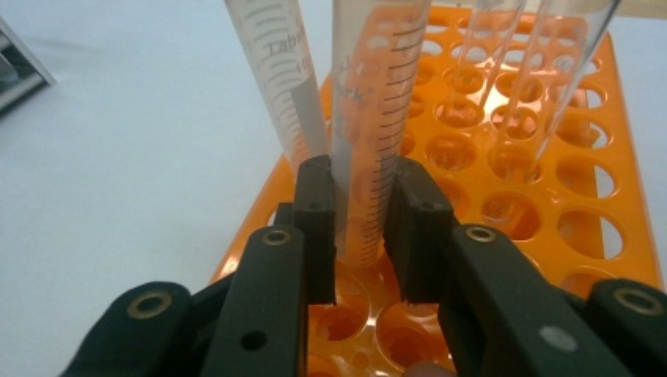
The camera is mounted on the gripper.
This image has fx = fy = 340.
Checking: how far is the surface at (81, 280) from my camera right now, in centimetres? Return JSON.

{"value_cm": 16.4}

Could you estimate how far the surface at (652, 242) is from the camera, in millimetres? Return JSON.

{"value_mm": 100}

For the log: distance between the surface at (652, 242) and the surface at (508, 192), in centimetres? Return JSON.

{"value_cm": 4.0}

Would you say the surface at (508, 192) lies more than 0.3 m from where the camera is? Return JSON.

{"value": false}

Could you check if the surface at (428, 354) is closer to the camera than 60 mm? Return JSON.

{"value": false}

